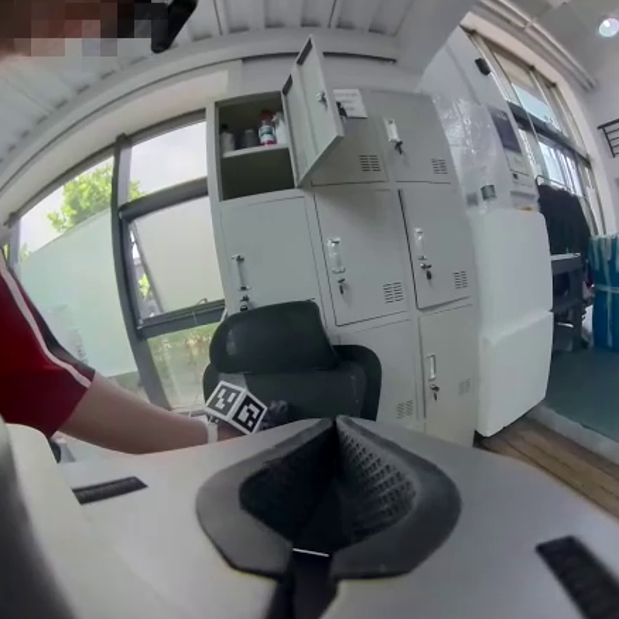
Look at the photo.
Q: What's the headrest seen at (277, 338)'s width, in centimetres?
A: 17.2 cm.
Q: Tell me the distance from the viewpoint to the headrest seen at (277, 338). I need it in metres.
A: 0.517 m.
